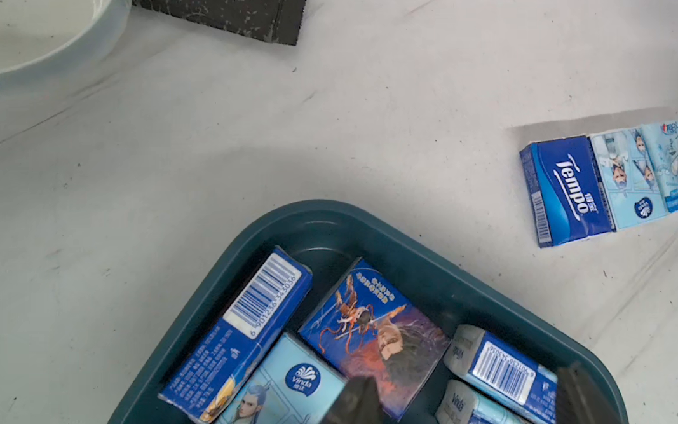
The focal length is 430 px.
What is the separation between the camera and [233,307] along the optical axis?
23.1cm

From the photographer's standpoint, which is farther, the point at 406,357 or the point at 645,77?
the point at 645,77

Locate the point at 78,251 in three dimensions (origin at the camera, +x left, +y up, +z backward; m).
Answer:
(0.135, -0.016, -0.287)

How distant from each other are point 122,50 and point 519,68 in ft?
0.912

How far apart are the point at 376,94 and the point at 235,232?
0.126 meters

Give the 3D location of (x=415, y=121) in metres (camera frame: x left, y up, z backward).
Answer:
(-0.057, 0.062, -0.309)

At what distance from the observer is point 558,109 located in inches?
12.57

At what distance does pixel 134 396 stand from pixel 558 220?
249 millimetres

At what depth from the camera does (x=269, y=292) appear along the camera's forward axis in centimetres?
23.2

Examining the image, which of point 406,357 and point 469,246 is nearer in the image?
point 406,357

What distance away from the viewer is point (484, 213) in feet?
0.995

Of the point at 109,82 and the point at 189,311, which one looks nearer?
the point at 189,311

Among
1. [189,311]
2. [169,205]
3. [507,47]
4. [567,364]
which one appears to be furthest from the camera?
[507,47]

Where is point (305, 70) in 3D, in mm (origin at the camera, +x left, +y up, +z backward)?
(20, 94, -308)

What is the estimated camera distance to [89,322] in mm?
283

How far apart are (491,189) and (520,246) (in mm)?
45

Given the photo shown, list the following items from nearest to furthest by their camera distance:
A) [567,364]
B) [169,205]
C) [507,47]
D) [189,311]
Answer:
[189,311] → [567,364] → [169,205] → [507,47]

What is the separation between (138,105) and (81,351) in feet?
0.426

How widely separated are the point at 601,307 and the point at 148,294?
30.1 centimetres

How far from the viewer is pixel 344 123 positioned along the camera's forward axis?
305 mm

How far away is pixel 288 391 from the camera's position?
25.1 centimetres

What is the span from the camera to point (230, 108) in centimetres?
30.2

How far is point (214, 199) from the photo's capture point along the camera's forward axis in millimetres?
294
